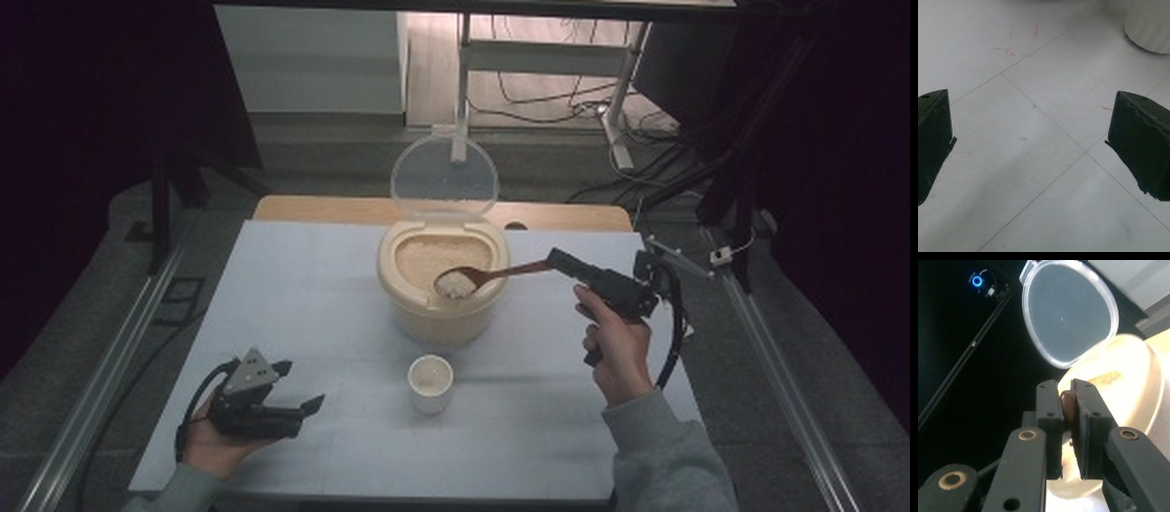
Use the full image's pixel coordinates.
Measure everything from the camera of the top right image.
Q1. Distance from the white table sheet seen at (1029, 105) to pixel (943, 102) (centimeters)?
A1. 8.4

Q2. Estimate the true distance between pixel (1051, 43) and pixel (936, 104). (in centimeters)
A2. 14.6

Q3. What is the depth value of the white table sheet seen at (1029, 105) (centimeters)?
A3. 17.3

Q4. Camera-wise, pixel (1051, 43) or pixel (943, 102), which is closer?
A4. pixel (943, 102)

